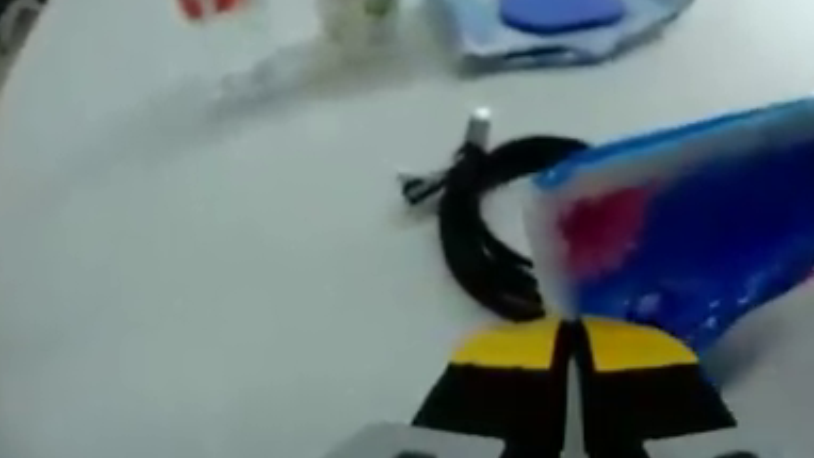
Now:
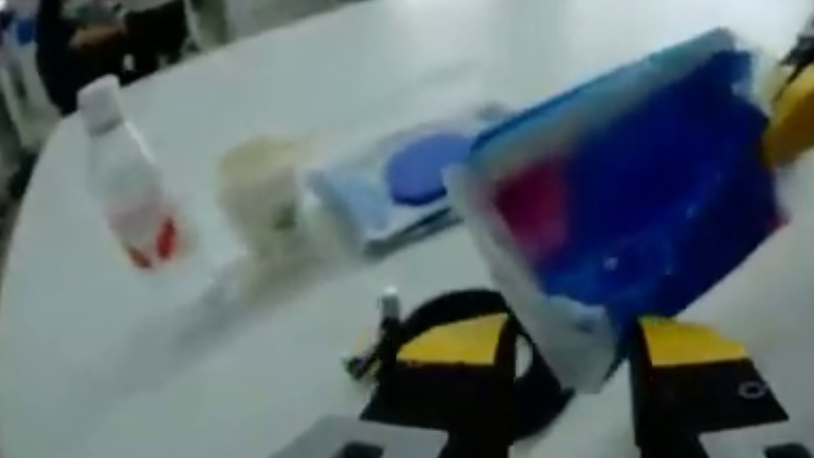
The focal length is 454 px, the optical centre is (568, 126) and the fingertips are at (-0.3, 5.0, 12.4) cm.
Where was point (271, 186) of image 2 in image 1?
out of view
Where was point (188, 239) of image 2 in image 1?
out of view
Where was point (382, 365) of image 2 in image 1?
[450, 196]
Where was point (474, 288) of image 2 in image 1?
[572, 139]
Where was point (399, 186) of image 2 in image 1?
[511, 11]
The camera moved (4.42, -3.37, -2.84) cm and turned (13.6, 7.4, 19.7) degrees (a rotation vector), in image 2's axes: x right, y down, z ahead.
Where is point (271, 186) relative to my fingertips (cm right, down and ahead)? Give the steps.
In image 1: out of view, so can't triangulate
Estimated depth ≈ 24.9 cm
Right of the camera ≈ -19.4 cm
Down from the camera ≈ 3.9 cm
From the fingertips = (right, down, depth) - fingertips = (-19.4, 3.9, 24.9) - (-0.3, 5.0, 12.4) = (-19.1, -1.1, 12.5) cm
Between the fingers? no
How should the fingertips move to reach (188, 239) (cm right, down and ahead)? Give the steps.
In image 1: out of view, so can't triangulate
Estimated depth ≈ 20.5 cm
Right of the camera ≈ -24.1 cm
Down from the camera ≈ 7.2 cm
From the fingertips = (right, down, depth) - fingertips = (-24.1, 7.2, 20.5) - (-0.3, 5.0, 12.4) = (-23.8, 2.2, 8.1) cm
Between the fingers? no
